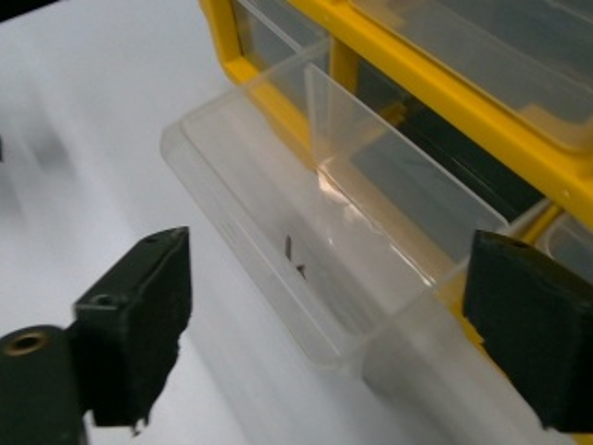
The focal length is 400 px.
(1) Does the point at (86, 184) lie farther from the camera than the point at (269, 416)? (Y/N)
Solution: Y
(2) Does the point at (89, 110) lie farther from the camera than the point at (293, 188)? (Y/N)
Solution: Y
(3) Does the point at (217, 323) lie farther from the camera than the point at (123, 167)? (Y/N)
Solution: N
